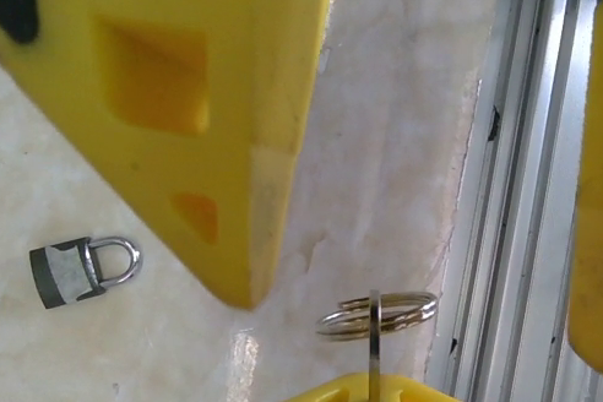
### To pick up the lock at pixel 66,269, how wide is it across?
The physical width of the lock at pixel 66,269 comes out to 3.2 centimeters.

